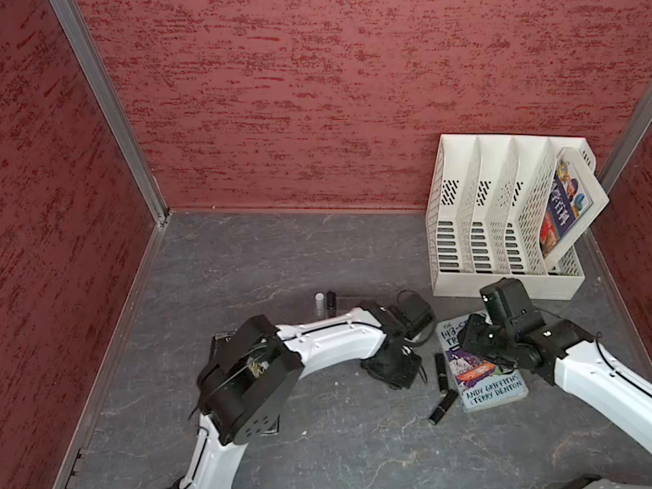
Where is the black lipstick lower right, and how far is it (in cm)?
(435, 416), 87.2 cm
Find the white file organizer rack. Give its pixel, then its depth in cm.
(483, 209), 119.0 cm
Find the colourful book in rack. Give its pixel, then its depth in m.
(571, 198), 0.970 m
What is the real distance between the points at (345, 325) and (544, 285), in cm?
60.7
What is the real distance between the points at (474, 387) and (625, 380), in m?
0.404
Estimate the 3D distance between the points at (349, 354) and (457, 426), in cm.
38.8
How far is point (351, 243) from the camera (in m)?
1.170
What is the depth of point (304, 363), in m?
0.522
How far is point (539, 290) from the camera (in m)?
1.036
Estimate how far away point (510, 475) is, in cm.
81.7
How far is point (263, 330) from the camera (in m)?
0.534
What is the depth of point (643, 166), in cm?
105.0
